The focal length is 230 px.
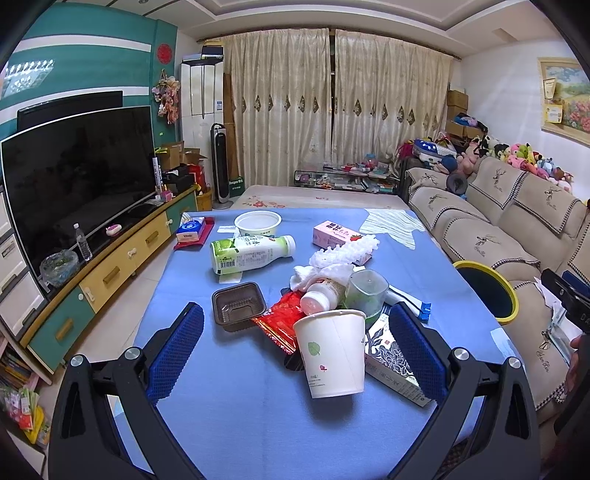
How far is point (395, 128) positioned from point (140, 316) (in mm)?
3196

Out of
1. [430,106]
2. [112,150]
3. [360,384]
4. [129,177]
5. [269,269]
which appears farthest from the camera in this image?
[430,106]

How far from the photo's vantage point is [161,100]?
5.608 feet

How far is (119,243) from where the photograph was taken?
1.173 meters

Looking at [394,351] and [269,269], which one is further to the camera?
[269,269]

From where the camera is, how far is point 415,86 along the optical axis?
204.1cm

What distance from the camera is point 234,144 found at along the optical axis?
2657 millimetres

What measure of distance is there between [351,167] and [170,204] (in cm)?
205.0

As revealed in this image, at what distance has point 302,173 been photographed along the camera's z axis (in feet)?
8.880

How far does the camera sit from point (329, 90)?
231.7cm

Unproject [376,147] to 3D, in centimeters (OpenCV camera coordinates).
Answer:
(109.8, -126.0, 265.4)

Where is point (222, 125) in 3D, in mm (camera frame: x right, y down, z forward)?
(-769, -1301, 2180)

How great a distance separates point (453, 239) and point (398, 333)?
1.555 m

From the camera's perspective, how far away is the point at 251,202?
2194 mm

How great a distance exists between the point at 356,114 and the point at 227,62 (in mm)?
1823

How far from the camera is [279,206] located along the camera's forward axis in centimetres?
207.8

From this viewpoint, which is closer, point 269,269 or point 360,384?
point 360,384

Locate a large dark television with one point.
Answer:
(77,177)
